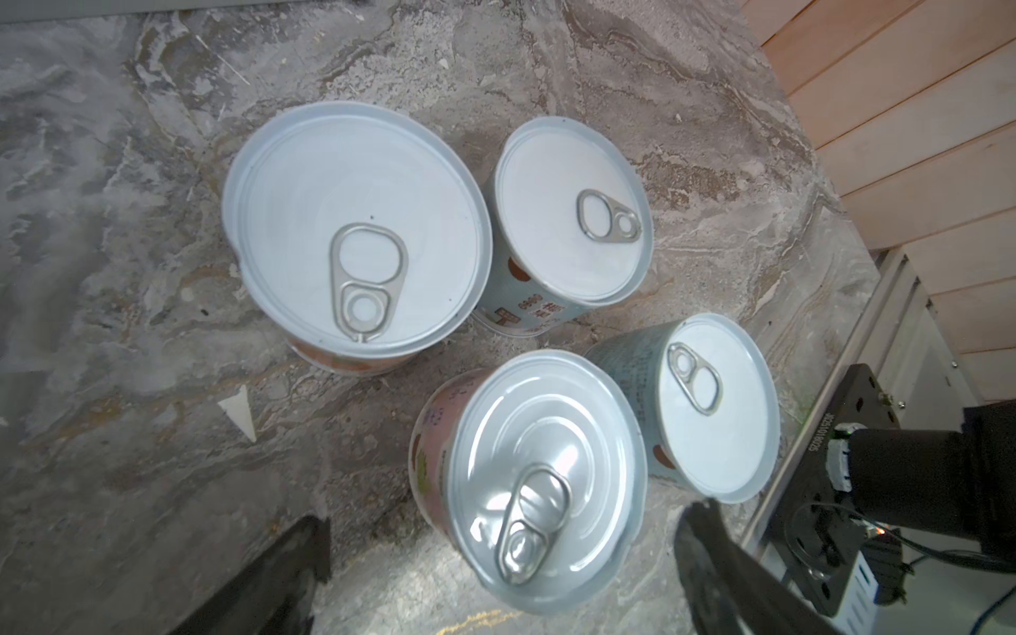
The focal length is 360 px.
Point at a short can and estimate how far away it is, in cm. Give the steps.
Position in the image: (527, 451)
Opposite edges: (455, 545), (624, 398)
Size in the image = √((624 − 455)² + (545 − 398)²) = 224 px
True size ≈ 7.4 cm
Depth = focal length × true size / size in the image = 360 × 7.4 / 224 = 11.9 cm
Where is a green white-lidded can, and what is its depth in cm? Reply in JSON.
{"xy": [689, 371], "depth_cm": 15.3}
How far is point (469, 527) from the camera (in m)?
0.103
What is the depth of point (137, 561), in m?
0.116
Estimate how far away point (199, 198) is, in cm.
14.3
